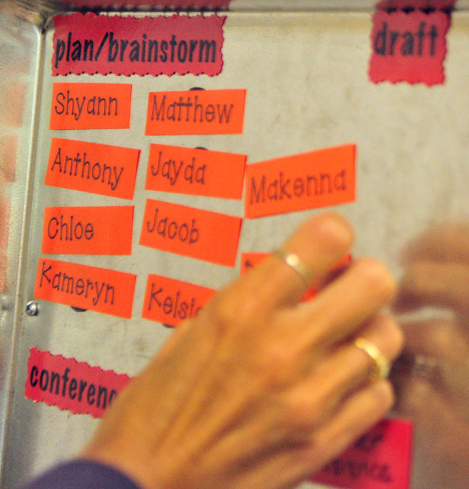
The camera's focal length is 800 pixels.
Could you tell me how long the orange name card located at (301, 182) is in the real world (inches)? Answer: about 2.1 inches
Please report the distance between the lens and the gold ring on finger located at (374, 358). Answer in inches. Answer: about 13.4 inches
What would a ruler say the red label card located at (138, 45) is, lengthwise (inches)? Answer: about 3.5 inches
